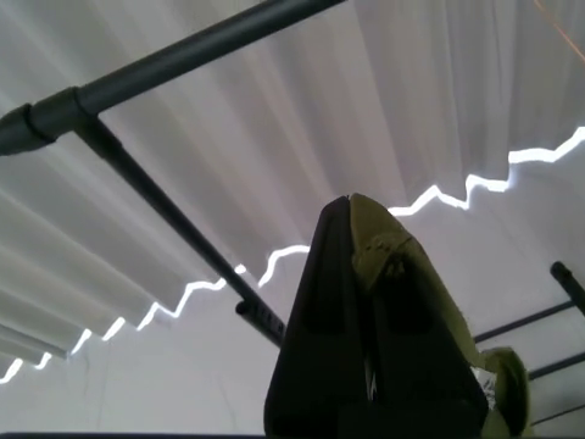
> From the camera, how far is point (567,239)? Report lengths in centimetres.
approximately 122.1 cm
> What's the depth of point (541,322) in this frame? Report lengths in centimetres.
approximately 110.5 cm
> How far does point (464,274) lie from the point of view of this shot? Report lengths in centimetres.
approximately 128.6 cm
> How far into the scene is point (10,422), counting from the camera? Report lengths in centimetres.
approximately 162.1 cm
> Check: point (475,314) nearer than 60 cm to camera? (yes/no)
no
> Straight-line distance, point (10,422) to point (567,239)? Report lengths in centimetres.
approximately 217.4 cm
